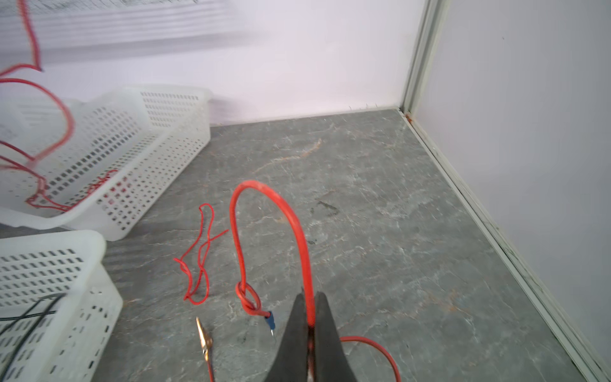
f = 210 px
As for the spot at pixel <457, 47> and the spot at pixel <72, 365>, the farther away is the spot at pixel <457, 47>.
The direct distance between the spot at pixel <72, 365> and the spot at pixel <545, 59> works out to 25 inches.
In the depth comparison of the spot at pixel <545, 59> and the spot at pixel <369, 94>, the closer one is the spot at pixel <545, 59>.
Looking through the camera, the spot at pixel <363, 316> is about 10 inches away.
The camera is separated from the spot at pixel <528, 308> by 10 inches.
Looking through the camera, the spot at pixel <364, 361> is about 9 inches away.
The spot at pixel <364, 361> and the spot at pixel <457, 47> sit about 21 inches from each other.
